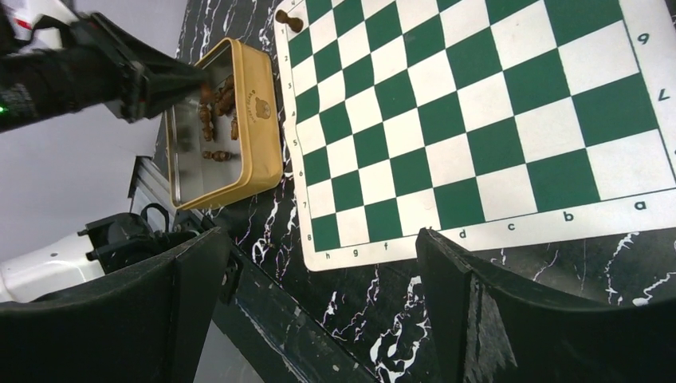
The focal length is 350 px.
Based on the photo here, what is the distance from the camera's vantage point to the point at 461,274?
9.7 centimetres

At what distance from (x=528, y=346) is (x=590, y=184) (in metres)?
0.210

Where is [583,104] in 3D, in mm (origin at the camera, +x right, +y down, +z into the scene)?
(164, -60, 228)

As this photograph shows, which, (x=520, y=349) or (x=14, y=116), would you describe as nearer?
(x=520, y=349)

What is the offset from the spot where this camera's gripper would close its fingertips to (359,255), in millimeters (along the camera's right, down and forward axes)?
(28, 42, 194)

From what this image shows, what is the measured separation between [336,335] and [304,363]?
6.2 cm

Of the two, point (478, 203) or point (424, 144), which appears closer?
point (478, 203)

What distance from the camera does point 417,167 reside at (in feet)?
1.002

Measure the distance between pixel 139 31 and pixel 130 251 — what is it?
1.401ft

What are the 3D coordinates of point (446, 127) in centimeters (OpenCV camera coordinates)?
(9.0, -5.7, 28.9)

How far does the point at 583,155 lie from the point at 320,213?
0.790ft

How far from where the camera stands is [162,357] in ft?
0.301

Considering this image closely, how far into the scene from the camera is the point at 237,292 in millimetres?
481

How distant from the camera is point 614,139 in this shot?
0.714ft

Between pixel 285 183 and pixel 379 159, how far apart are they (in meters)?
0.136

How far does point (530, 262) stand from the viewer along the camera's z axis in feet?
0.807

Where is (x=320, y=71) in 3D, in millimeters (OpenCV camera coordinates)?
(-20, -138, 385)

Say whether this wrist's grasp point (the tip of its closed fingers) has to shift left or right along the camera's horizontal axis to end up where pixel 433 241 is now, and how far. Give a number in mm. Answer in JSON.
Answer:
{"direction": "right", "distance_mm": 42}

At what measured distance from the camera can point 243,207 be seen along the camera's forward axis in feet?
1.550

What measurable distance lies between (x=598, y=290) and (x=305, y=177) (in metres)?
0.281

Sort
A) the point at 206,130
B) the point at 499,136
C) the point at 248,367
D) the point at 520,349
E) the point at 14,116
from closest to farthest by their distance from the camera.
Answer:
the point at 520,349
the point at 499,136
the point at 14,116
the point at 248,367
the point at 206,130

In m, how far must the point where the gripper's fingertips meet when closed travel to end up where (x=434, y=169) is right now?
0.176

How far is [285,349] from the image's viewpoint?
0.410 m

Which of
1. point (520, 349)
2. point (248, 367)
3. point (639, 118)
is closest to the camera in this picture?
point (520, 349)

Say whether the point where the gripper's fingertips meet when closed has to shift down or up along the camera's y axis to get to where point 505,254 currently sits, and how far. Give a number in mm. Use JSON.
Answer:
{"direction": "down", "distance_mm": 26}

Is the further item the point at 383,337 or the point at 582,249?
the point at 383,337

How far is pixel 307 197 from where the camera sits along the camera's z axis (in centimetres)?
39.2
